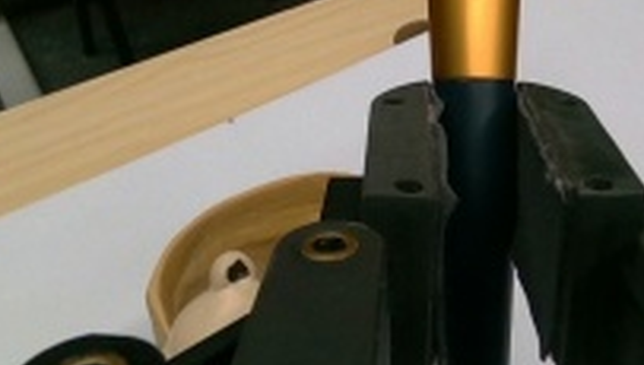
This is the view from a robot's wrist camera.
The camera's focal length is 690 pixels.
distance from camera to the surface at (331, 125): 13.7 in
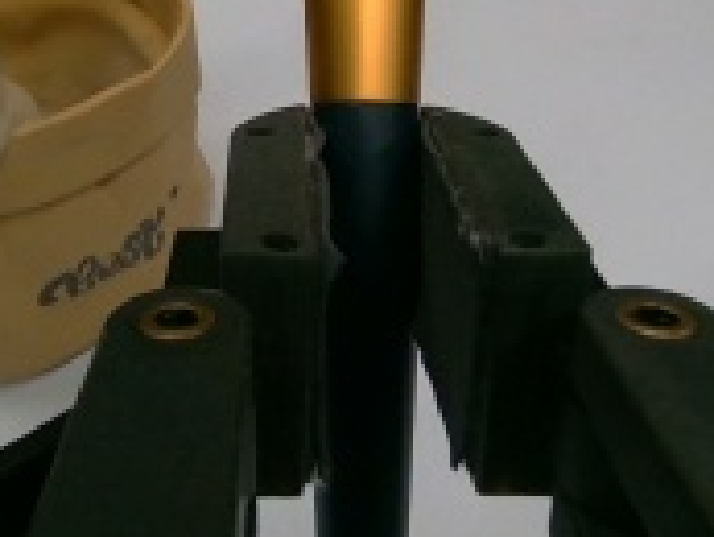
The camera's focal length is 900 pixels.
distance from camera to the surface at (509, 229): 3.1 in
